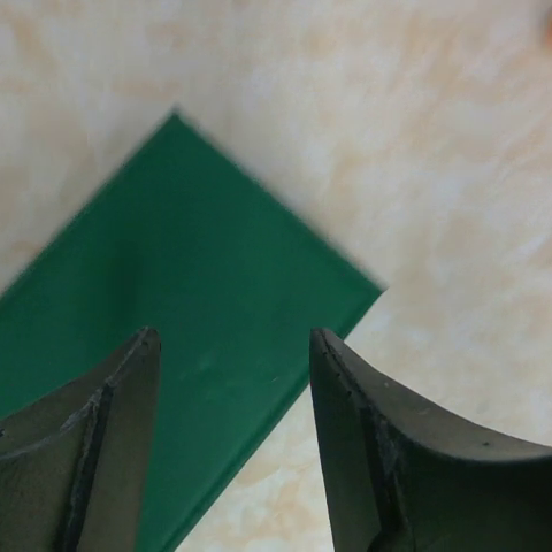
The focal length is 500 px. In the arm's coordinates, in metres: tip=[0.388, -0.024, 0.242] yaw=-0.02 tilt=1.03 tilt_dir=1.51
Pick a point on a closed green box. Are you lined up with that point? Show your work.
Closed green box: at (197, 263)
Going straight down, the gripper lands at: (218, 348)
Offset right in the picture ≈ -0.013 m
Offset up in the picture ≈ 0.050 m
Picture right, in the arm's axes = (cos(yaw), sin(yaw)) = (cos(-0.02), sin(-0.02)) = (1.000, -0.020)
Picture up, in the arm's axes = (-sin(yaw), cos(yaw)) = (0.020, 1.000)
Move = offset right · picture right + offset up · picture up = -0.013 · (1.000, -0.020) + 0.050 · (0.020, 1.000) = (-0.012, 0.050) m
New position = tip + move = (0.388, -0.024) + (-0.012, 0.050) = (0.376, 0.026) m
Distance to move = √((-0.012)² + 0.050²) = 0.051 m
Lined up (within 0.02 m)? 0.051 ≥ 0.02, so no
